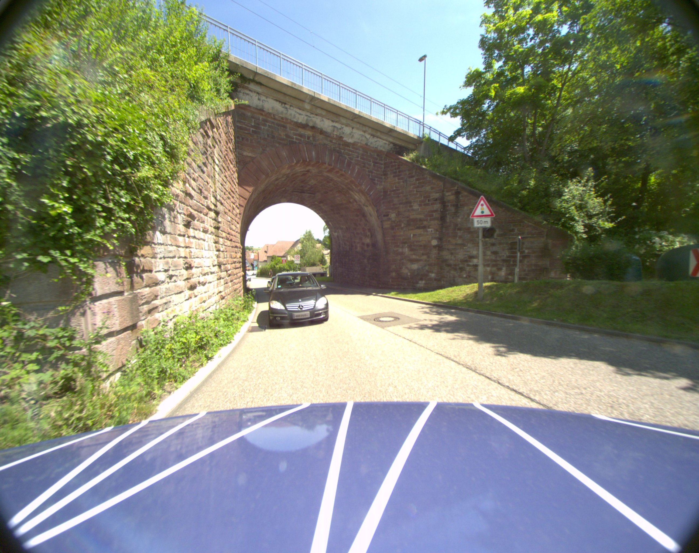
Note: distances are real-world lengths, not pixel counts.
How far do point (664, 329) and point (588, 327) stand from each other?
41.5 inches

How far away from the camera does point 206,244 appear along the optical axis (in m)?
6.10

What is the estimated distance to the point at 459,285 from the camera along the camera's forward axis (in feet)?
42.2

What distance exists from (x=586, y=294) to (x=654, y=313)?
4.36 ft

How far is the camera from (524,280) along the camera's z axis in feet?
37.2

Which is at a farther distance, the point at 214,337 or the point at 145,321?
the point at 214,337

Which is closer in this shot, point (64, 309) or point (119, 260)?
point (64, 309)

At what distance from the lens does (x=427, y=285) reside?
13.8m

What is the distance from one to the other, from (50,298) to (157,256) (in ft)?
6.05

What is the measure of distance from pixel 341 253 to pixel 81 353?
65.8 feet

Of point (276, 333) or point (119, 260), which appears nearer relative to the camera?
point (119, 260)

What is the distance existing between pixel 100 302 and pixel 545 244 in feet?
46.0

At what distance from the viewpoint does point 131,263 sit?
298 centimetres

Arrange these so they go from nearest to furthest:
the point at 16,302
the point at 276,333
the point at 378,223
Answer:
the point at 16,302
the point at 276,333
the point at 378,223

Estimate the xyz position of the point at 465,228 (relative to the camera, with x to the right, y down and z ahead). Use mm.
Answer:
(5848, -2575, 12516)

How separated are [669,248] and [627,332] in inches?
346

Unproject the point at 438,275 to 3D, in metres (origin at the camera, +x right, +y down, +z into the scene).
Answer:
(4.81, -0.18, 13.41)

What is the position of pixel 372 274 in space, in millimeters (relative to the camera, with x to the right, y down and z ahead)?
(1433, -334, 16402)

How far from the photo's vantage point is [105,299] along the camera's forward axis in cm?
259

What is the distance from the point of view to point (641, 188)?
43.1 ft

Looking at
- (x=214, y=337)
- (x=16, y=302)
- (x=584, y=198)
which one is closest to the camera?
(x=16, y=302)

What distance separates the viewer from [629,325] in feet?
16.7

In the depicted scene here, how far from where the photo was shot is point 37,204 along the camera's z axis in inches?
74.7
